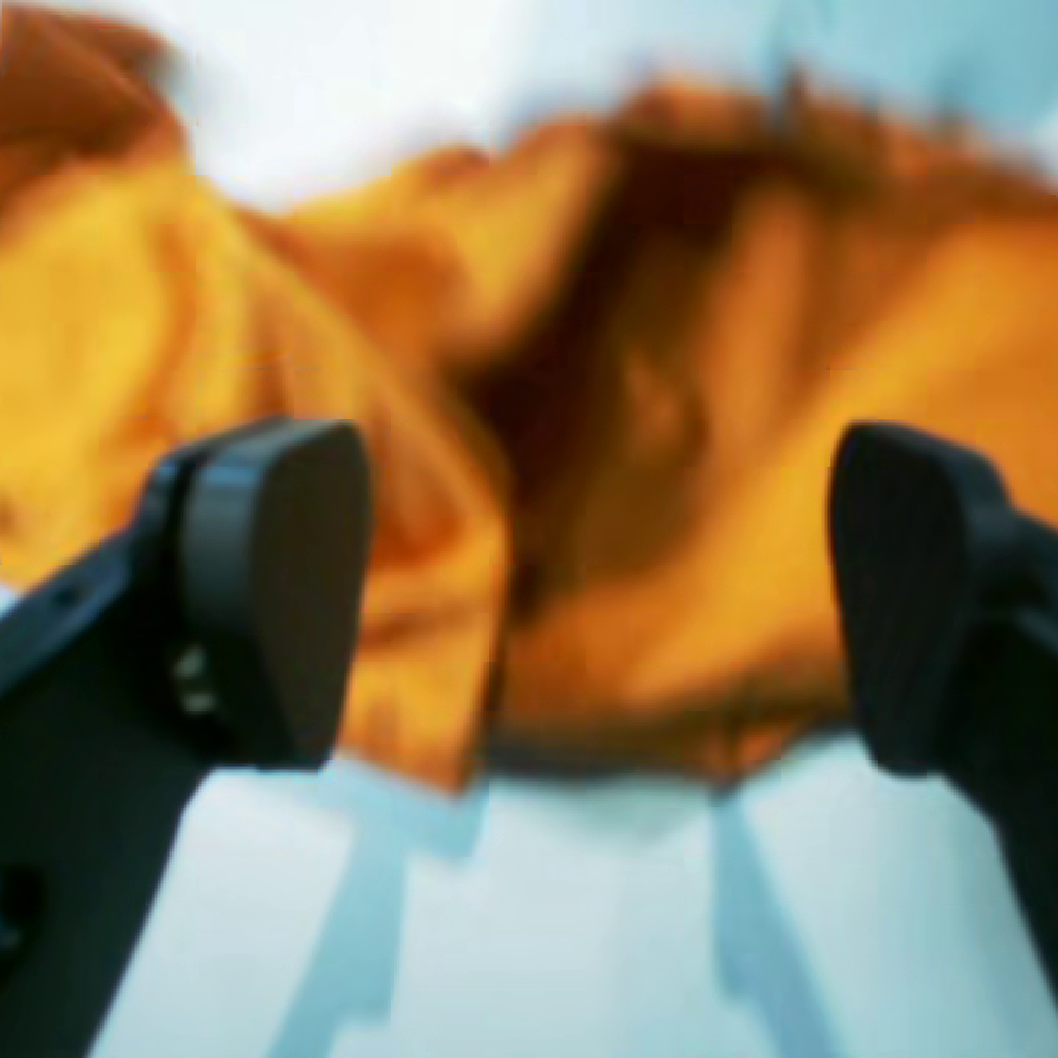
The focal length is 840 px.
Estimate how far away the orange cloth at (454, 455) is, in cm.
23.8
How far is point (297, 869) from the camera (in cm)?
20.5
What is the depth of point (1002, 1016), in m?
0.16
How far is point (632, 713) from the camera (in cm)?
19.3
